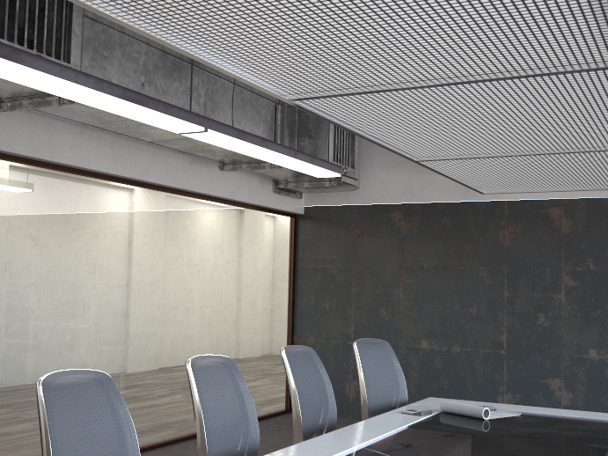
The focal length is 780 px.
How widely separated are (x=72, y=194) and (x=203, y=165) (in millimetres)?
1735

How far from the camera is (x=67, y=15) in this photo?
4.36 m

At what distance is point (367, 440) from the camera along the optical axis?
13.0 feet

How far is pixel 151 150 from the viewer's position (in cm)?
705

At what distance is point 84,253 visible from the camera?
6436mm

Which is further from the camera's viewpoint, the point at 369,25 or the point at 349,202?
the point at 349,202

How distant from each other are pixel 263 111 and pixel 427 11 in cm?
479

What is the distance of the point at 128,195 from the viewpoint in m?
6.95

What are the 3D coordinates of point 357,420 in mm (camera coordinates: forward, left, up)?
(9112, -626, -2246)

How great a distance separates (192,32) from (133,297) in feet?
15.8

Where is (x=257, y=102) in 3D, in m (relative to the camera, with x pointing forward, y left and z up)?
(6.88, 0.41, 1.10)

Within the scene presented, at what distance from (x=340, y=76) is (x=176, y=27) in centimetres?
74

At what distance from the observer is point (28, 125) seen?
577cm

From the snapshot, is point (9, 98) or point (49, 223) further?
point (49, 223)

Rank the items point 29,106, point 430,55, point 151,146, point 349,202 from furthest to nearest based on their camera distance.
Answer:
1. point 349,202
2. point 151,146
3. point 29,106
4. point 430,55

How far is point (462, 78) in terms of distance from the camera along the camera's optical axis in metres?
2.91

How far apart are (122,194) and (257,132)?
4.29ft

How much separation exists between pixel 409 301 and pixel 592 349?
2.03m

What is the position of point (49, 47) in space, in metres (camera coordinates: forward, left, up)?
(4.27, 1.40, 0.99)

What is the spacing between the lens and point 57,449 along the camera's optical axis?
2.81 meters

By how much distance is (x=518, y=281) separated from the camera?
8442 millimetres

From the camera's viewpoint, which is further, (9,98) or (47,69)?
(9,98)

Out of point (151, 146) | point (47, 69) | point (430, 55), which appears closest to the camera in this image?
point (430, 55)
